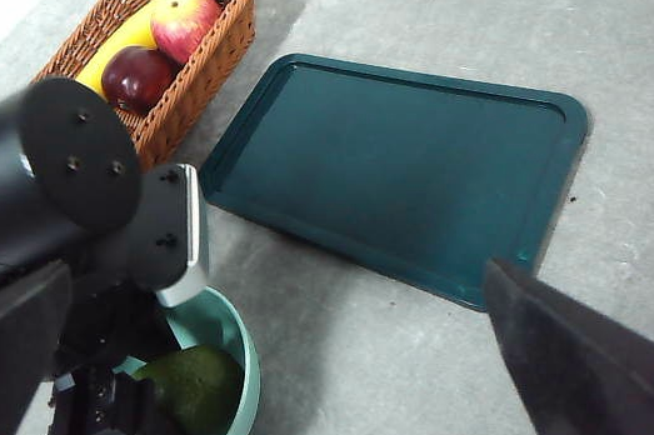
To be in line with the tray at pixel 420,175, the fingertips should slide 10.2 cm to the right.
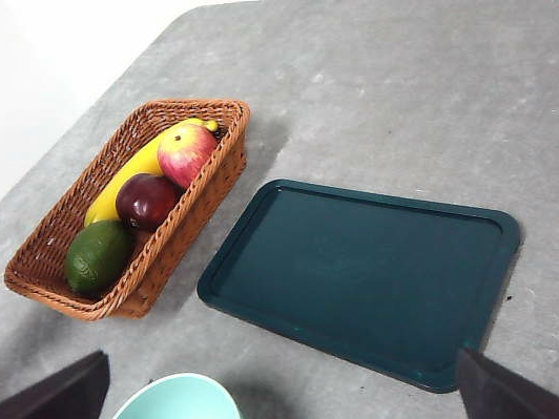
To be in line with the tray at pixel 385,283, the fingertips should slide 8.6 cm to the right.
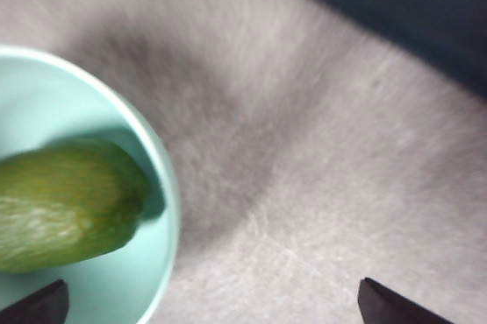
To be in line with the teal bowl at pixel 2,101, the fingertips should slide 9.0 cm to the left.
